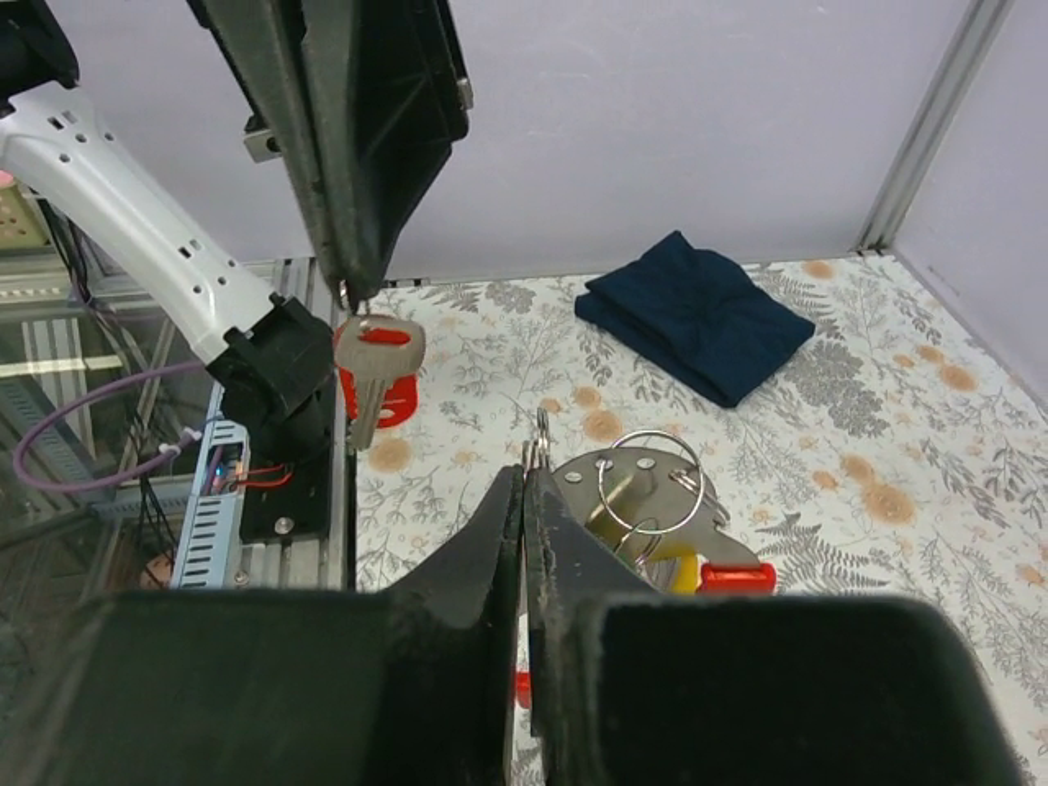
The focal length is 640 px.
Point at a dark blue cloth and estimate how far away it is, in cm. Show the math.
Pixel: (682, 303)
Opposite edges: (623, 268), (778, 367)
Apparent span = √((778 − 623)² + (367 − 268)²) = 184 px
Actual span ≈ 20.6 cm
Depth = focal length × actual span / apparent span = 640 × 20.6 / 184 = 71.7 cm
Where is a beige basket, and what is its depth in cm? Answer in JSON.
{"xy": [20, 225], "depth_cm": 74.6}
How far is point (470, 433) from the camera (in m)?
0.606
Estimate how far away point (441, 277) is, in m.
0.840
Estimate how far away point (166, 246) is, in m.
0.430
